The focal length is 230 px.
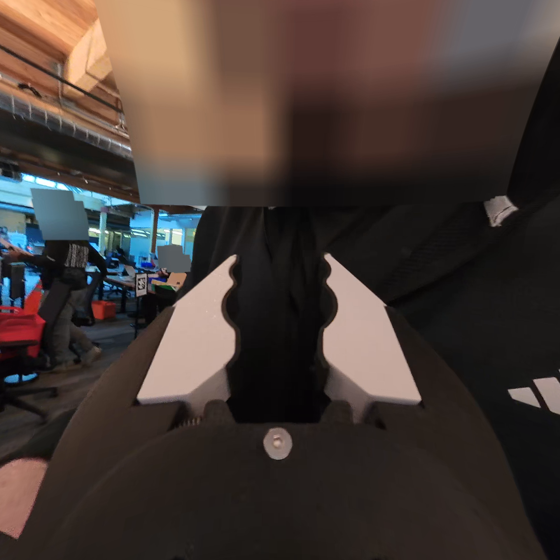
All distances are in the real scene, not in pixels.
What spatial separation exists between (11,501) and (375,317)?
0.299 m

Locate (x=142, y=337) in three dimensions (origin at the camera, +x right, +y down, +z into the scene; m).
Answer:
(-0.046, 0.019, 0.078)

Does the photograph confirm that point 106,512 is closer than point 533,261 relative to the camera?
Yes

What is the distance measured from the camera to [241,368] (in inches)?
7.70

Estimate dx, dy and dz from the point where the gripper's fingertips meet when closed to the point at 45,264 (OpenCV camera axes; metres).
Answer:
(-1.930, -0.113, 1.786)

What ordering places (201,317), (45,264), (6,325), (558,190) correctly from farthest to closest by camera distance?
(45,264) → (6,325) → (558,190) → (201,317)

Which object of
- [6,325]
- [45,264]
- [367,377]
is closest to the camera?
[367,377]

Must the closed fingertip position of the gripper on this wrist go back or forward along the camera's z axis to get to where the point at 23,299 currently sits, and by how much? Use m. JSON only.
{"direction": "forward", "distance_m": 2.112}

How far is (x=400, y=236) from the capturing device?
0.165m

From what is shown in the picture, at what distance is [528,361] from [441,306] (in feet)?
0.148

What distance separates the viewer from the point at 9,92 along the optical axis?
7.680ft

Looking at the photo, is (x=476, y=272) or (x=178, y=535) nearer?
(x=178, y=535)

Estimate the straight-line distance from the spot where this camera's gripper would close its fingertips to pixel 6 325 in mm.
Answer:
2360

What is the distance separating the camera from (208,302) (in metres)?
0.094

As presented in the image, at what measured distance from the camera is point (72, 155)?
3267 mm

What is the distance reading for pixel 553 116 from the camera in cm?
12.8

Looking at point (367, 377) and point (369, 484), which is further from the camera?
point (367, 377)

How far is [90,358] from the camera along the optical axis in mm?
2810

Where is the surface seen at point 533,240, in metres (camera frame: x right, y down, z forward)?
(0.143, -0.022, 0.132)

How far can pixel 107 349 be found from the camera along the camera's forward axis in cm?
313.3

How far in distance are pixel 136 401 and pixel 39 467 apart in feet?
0.887

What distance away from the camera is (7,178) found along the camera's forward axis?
4.748 m

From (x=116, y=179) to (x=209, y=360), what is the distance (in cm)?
495.2

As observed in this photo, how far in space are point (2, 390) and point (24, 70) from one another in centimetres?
342.1

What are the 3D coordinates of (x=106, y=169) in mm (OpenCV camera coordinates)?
(-2695, -1718, 3657)

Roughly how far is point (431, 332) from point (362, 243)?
7.4 centimetres

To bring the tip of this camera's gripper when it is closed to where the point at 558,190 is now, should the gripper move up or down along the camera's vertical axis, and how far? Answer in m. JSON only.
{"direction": "up", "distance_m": 0.033}
